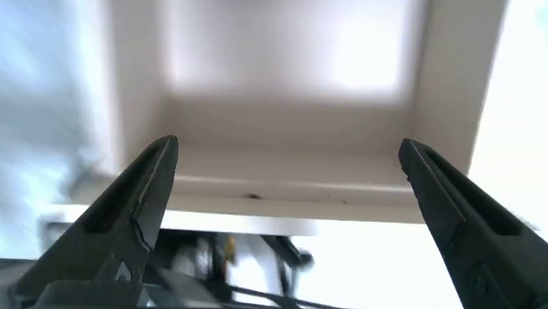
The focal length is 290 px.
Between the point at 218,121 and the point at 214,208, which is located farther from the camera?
the point at 218,121

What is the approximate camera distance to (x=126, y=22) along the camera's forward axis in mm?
284

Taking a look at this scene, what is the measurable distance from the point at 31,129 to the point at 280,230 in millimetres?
877

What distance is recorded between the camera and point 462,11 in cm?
28.5

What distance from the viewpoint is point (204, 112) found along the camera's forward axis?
0.407m

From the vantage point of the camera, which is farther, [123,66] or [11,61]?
[11,61]

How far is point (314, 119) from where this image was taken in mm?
400

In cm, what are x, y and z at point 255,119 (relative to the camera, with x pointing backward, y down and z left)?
(-40.6, -4.8, 2.6)

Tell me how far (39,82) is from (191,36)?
644 millimetres

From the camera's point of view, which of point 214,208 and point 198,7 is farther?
point 198,7

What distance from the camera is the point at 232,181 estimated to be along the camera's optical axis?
0.297 m

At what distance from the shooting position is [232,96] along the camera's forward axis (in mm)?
400

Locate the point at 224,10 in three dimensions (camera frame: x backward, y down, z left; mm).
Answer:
(-371, -184, 63)

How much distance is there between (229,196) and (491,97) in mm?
251

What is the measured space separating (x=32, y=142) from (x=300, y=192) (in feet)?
2.877

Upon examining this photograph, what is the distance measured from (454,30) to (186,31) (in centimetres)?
31.0

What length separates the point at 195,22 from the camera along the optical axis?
14.78 inches

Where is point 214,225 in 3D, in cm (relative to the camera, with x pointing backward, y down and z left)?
(-26.2, 6.4, 5.3)

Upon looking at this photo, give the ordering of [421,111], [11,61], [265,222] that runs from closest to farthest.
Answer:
[265,222] < [421,111] < [11,61]

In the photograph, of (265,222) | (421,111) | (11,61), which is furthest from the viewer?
(11,61)

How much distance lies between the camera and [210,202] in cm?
27.9

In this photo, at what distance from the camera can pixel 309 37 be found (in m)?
0.376

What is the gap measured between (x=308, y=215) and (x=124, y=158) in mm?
189
